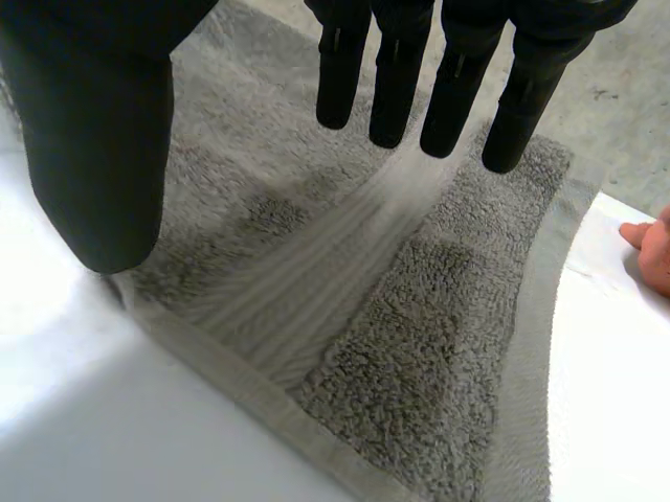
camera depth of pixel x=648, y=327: 221 mm
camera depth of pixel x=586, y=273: 252 mm
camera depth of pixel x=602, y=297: 232 mm
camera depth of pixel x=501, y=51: 557 mm
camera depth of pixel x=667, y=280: 258 mm
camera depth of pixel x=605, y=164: 556 mm
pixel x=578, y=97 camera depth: 541 mm
